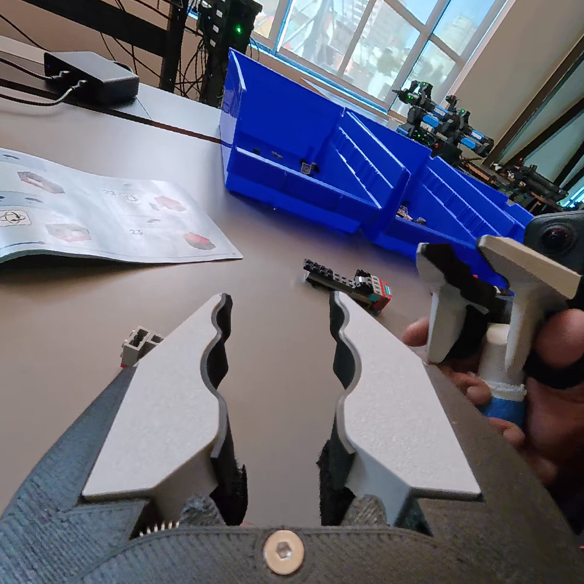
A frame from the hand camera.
how far away is the open instruction booklet at pixel (x=60, y=210) from the spot at (x=287, y=40)
[millimeters] Number only.
3248
How far does the desk at pixel (x=46, y=372) sit from the spot at (x=375, y=483), in millimeters? Number only.
170
Determine whether the open instruction booklet at pixel (x=60, y=210) is located at a distance greater than 170 mm from the camera. Return a boolean.
True
